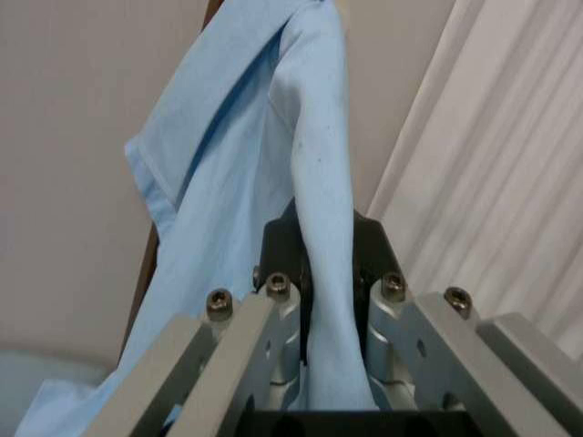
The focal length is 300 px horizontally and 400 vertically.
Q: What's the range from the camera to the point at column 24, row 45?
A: 38 cm.
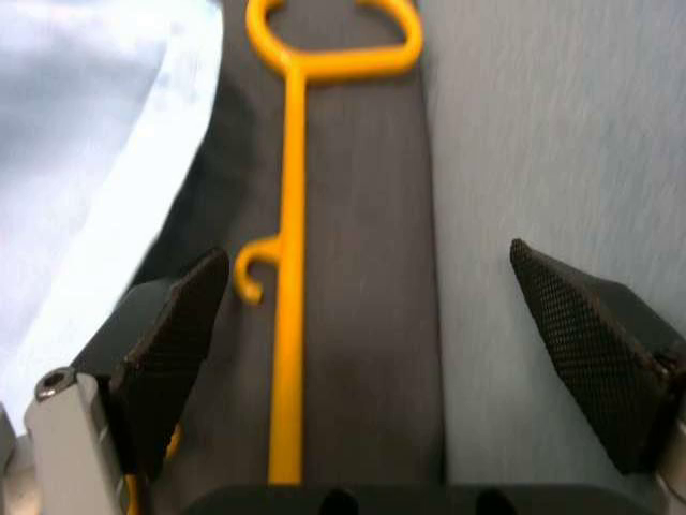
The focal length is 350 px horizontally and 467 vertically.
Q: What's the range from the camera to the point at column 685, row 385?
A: 7 cm.
